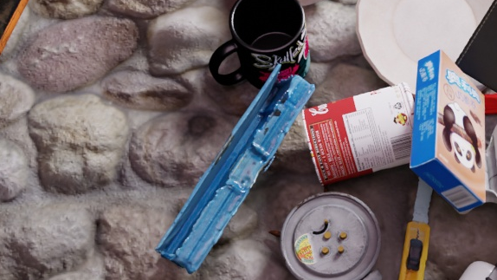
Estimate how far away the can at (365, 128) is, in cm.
85.5
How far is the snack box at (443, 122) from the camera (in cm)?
81.9
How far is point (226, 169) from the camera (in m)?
0.809
